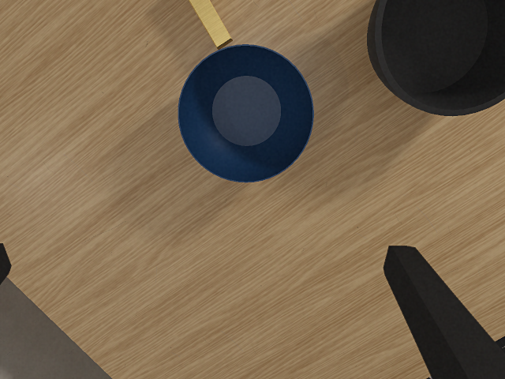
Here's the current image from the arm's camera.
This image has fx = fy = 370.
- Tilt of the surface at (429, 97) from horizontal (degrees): 76
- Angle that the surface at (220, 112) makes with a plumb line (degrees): 90
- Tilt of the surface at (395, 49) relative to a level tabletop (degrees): 0
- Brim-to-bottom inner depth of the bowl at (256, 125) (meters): 0.049
